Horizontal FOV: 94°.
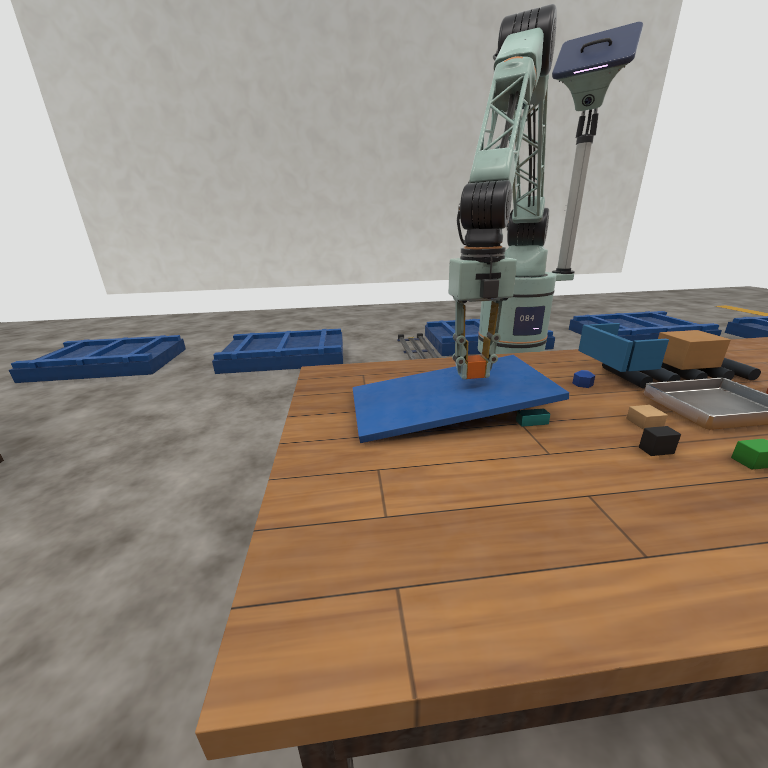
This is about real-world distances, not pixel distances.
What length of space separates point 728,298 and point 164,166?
433.34 inches

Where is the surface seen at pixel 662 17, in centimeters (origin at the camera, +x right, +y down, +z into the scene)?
(587.5, -773.2, 750.7)

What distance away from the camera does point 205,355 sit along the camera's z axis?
12.694 ft

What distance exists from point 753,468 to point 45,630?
77.79 inches

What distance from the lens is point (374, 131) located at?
303.95 inches

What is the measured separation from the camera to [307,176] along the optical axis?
7906mm

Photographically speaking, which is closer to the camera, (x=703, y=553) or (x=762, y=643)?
(x=762, y=643)

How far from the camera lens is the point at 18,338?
15.668 feet

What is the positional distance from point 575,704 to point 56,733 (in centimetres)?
130.8

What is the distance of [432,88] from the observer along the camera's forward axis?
24.734 feet

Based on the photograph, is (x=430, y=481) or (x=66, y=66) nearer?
(x=430, y=481)

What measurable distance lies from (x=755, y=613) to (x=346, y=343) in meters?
3.91

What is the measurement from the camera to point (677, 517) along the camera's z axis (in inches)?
21.00

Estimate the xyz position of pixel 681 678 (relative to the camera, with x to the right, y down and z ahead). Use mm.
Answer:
(314, 311, 376)

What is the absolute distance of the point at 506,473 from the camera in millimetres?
640

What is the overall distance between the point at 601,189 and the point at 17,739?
11493 mm

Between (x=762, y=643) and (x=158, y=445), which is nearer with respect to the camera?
(x=762, y=643)

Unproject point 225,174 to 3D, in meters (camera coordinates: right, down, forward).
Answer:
(-3.439, -4.545, 7.721)

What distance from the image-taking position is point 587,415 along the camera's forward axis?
827mm

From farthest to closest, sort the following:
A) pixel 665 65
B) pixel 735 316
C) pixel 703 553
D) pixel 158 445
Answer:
1. pixel 665 65
2. pixel 735 316
3. pixel 158 445
4. pixel 703 553

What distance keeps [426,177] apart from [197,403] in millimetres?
7693

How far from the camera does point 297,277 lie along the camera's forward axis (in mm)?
8707

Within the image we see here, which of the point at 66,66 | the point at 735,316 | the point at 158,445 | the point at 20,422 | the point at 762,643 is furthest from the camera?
the point at 66,66
